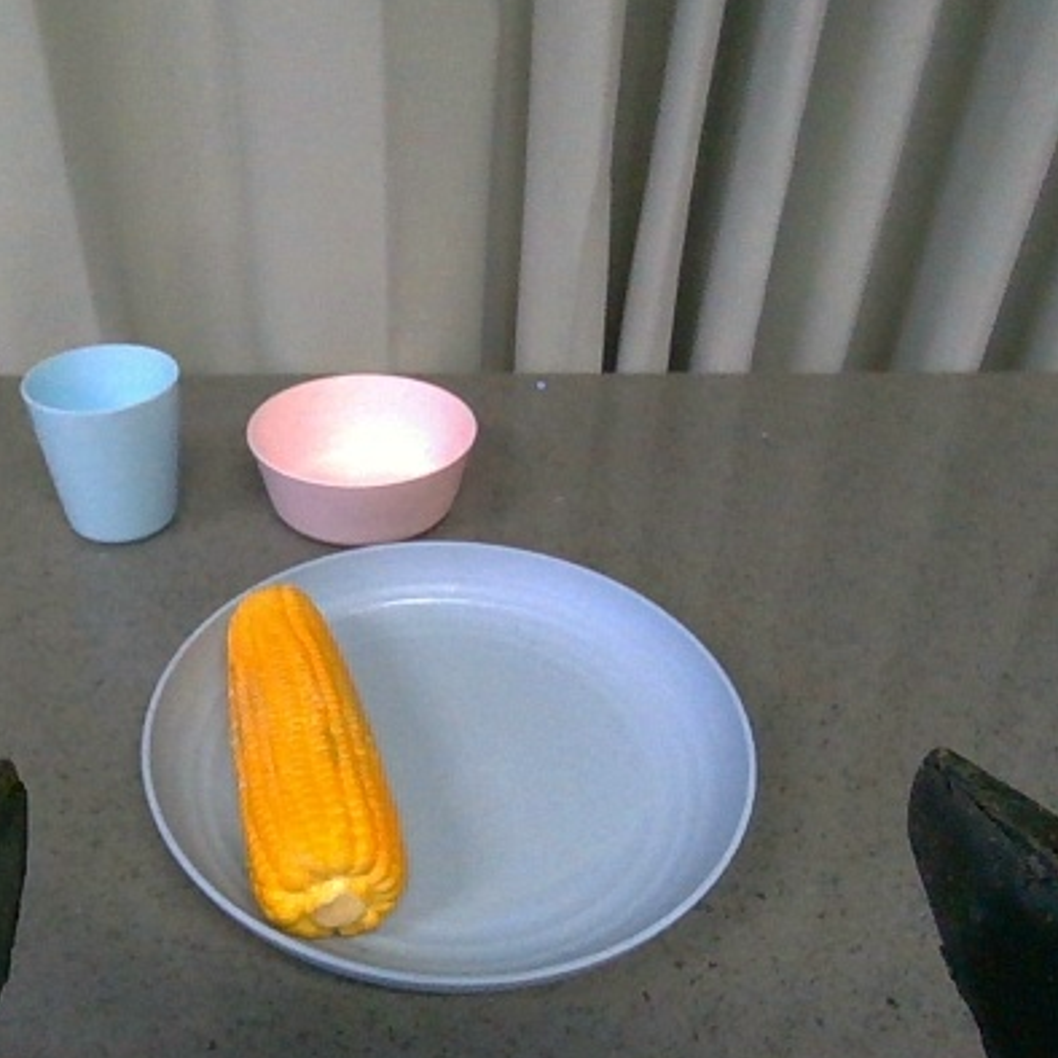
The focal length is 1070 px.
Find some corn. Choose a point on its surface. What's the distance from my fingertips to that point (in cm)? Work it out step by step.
Where the fingertips would meet: pixel (460, 784), depth ≈ 10.0 cm
Corn: pixel (326, 847), depth ≈ 33.1 cm
Ahead = object depth - fingertip depth = 33.1 - 10.0 = 23.1 cm
Right of the fingertips ≈ -2.3 cm
Down from the fingertips ≈ 7.1 cm
Total distance = sqrt(ahead^2 + right^2 + down^2) = sqrt(23.1^2 + (-2.3)^2 + 7.1^2) = 24.3 cm
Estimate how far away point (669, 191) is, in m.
0.639
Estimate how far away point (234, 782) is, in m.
0.394
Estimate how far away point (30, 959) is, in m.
0.346
